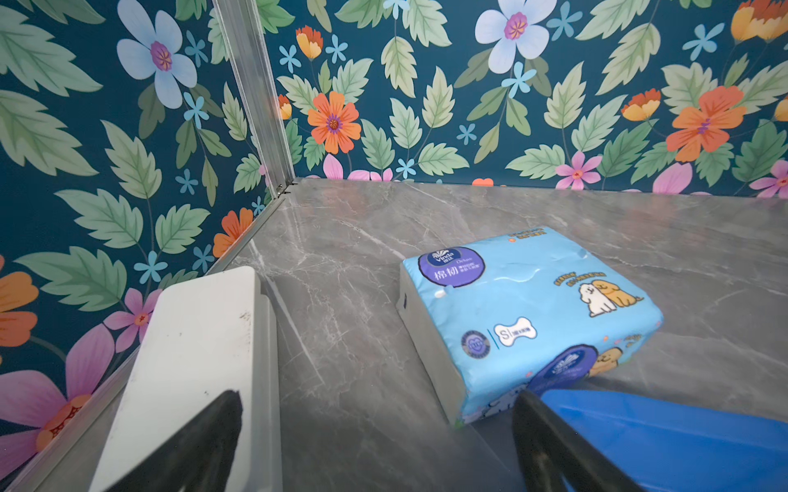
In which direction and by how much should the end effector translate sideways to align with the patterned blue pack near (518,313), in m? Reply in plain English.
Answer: Laterally, the patterned blue pack near (518,313) lies away from the gripper tips by 0.086 metres right.
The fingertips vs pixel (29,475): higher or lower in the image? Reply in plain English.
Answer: In the image, the fingertips appear higher than pixel (29,475).
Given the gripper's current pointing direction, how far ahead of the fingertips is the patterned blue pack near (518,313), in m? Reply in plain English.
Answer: Only counting the approach direction, the patterned blue pack near (518,313) is forward of the fingertip plane by 0.069 metres.
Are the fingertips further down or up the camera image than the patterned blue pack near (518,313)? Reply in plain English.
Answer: In the camera image, the fingertips appear further down.
